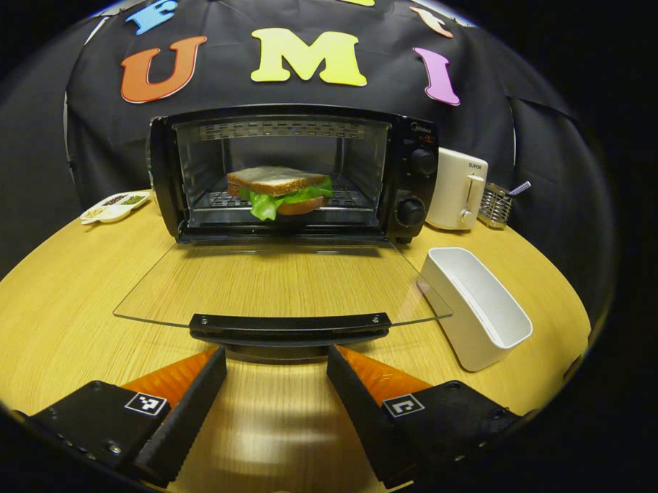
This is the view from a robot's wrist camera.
(1) What is the distance between point (408, 205) and point (162, 140), measured point to point?
A. 18 cm B. 12 cm C. 29 cm D. 7 cm
Solution: C. 29 cm
(2) What is the distance between point (174, 385) and point (268, 304), measured point to point?
A. 13 cm B. 7 cm
Solution: A. 13 cm
(3) What is the distance between point (445, 260) and point (375, 385), measured point to point?
A. 19 cm B. 39 cm C. 78 cm
Solution: A. 19 cm
(4) Is the separation between point (403, 286) and the camera under 11 cm?
A. Yes B. No
Solution: B. No
(5) Point (445, 260) — depth?
A. 11 cm B. 51 cm C. 24 cm D. 108 cm
Solution: C. 24 cm
